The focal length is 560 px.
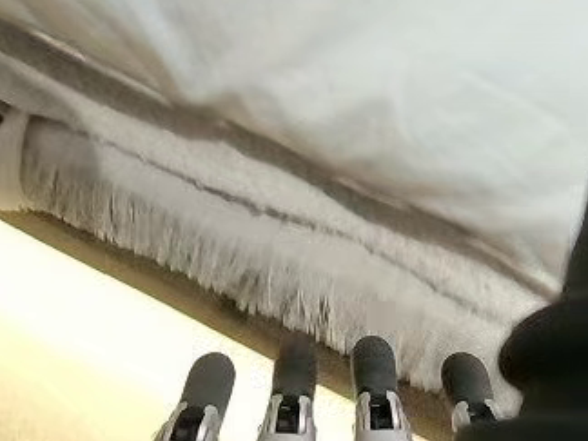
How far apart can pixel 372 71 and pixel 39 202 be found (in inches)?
7.21

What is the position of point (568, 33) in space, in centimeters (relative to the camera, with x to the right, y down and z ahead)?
(10.4, -7.0, 20.2)

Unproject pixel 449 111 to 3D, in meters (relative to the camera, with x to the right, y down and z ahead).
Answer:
(0.059, -0.041, 0.203)

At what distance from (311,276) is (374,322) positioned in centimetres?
3.6

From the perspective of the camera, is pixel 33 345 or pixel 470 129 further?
pixel 33 345

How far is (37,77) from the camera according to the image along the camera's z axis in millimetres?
267

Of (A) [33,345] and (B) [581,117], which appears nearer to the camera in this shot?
(B) [581,117]

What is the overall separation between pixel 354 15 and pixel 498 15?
5.3cm

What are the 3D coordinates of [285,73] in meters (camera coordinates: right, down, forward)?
(-0.002, -0.055, 0.209)

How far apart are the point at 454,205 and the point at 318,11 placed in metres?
0.090

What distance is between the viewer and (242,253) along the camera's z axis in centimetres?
26.7

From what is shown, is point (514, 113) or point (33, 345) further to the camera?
point (33, 345)

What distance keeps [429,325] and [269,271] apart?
7.9 centimetres

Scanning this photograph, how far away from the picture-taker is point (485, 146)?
205 millimetres

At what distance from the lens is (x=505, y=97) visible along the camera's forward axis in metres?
0.203

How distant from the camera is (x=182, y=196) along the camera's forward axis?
0.264 meters

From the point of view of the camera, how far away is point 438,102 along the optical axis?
0.203 metres

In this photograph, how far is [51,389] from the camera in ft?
1.489

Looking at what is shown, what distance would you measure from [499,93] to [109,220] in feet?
0.619

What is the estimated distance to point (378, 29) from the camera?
204mm

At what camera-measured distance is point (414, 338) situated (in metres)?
0.253
